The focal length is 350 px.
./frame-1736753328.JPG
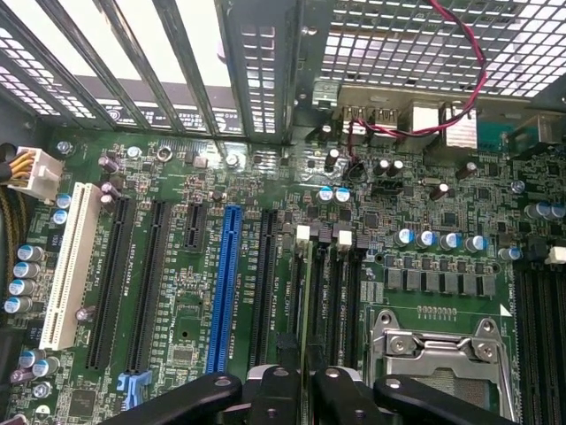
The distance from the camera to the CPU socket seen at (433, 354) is 17.9 cm.
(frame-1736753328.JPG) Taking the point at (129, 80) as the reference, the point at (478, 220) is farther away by 4.4 cm.
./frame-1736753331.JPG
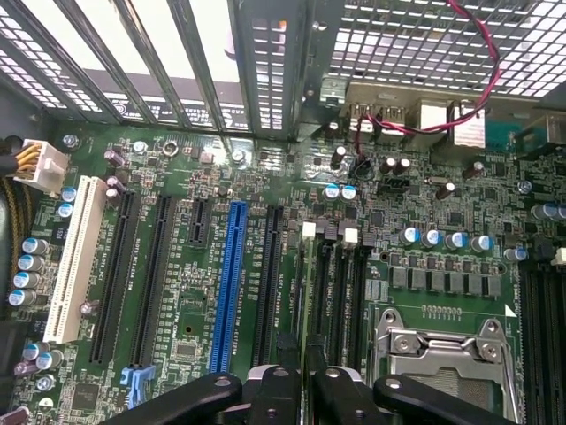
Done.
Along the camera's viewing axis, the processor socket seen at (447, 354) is 17.9 cm out.
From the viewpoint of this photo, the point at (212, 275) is 19.2 cm away.
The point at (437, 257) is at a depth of 19.6 cm.
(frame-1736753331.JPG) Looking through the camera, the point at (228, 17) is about 11.9 cm away.
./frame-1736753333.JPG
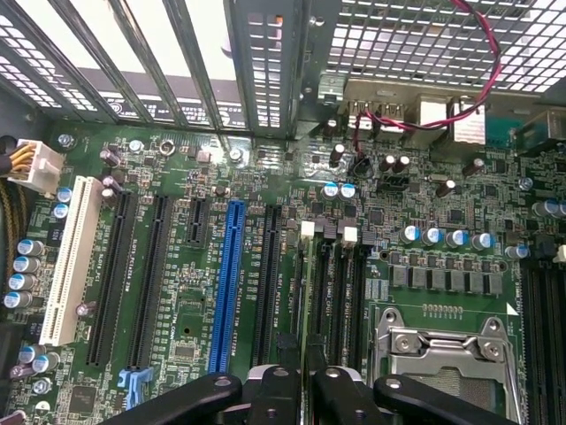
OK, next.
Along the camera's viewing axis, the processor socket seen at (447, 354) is 17.7 cm out.
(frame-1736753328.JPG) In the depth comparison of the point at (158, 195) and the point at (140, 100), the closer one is the point at (140, 100).
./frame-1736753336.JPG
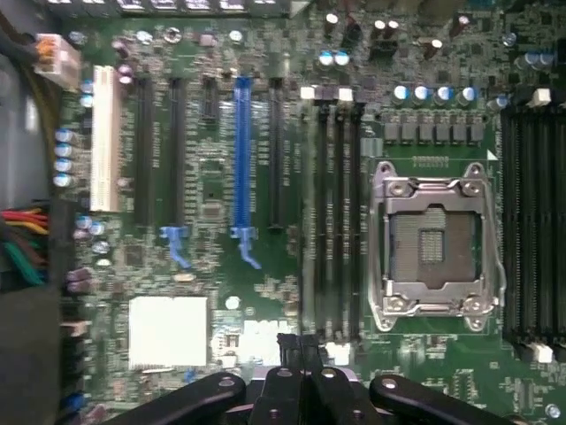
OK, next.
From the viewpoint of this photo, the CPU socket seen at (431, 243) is 21.2 cm away.
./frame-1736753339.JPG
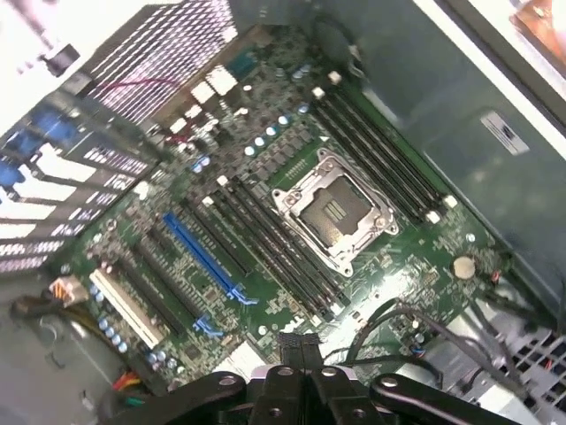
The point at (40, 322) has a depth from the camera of 27.5 cm.
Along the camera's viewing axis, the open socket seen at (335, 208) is 31.8 cm out.
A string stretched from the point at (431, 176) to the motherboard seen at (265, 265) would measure 17.1 cm.
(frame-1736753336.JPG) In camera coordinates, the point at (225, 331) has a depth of 21.4 cm.
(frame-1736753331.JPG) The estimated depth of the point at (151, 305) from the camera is 18.7 cm.
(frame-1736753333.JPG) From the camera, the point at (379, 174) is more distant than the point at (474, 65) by 4.5 cm.
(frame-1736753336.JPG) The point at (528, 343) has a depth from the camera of 20.3 cm.
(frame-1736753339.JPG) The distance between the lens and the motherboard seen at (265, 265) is 31.8 cm.
